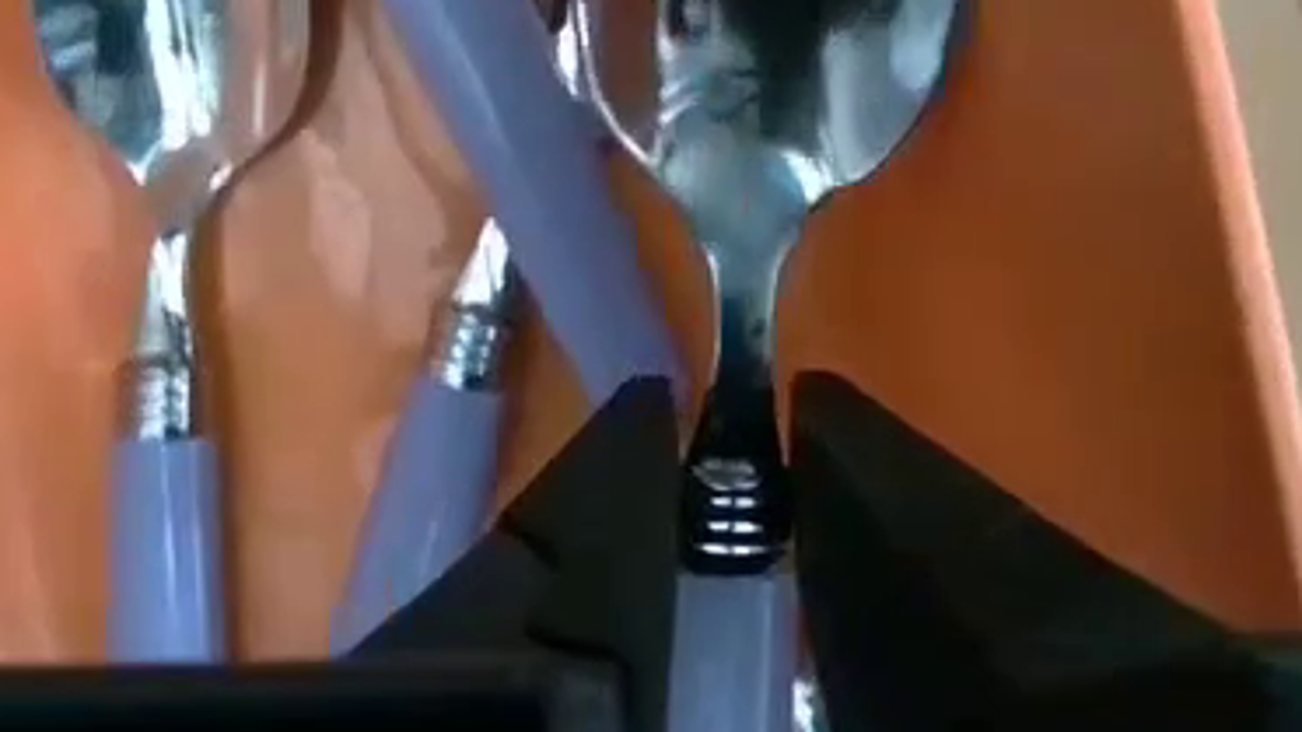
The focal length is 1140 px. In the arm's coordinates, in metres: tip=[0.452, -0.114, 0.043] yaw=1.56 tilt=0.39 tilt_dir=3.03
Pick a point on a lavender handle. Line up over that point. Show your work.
Lavender handle: pixel (729, 712)
Going straight down, the gripper lands at: (741, 424)
Offset right in the image: about -0.002 m
Offset up in the image: about -0.027 m
Image right, in the arm's axes = (cos(yaw), sin(yaw)) = (cos(1.56), sin(1.56)) = (0.011, 1.000)
Image up, in the arm's axes = (-sin(yaw), cos(yaw)) = (-1.000, 0.011)
Move = offset right * image right + offset up * image up = -0.002 * (0.011, 1.000) + (-0.027) * (-1.000, 0.011) = (0.027, -0.002) m
Goal = tip + move = (0.452, -0.114) + (0.027, -0.002) = (0.479, -0.116) m
Length of the move = sqrt(0.027^2 + (-0.002)^2) = 0.027 m
Lined up before moving (within 0.02 m)? 0.027 >= 0.02, so no
